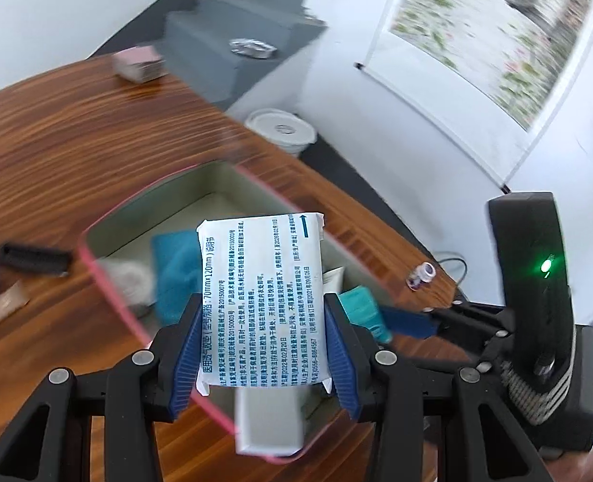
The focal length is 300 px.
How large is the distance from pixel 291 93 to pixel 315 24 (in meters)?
0.38

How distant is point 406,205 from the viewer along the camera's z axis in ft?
3.98

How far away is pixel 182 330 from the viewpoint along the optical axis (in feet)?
0.29

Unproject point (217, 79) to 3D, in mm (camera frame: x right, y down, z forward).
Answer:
(-346, -740, 1171)

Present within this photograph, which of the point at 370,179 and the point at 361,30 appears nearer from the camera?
the point at 361,30

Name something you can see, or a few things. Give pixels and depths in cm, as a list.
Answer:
- black case (34, 258): 20.3 cm
- pink-rimmed box (113, 289): 18.2 cm
- white printed dressing packet (261, 294): 11.2 cm

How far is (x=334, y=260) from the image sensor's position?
287 mm

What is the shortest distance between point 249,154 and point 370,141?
963 mm

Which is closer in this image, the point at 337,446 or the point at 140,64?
the point at 337,446

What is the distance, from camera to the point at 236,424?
161 millimetres

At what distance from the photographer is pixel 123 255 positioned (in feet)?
0.83

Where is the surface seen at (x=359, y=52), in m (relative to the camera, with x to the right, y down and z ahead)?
(0.292, -0.794, 1.050)

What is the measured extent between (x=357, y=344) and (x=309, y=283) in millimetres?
35

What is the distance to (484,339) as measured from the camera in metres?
0.15

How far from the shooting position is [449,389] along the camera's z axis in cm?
6.9

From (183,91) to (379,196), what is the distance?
103.0cm

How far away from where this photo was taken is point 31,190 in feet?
0.83
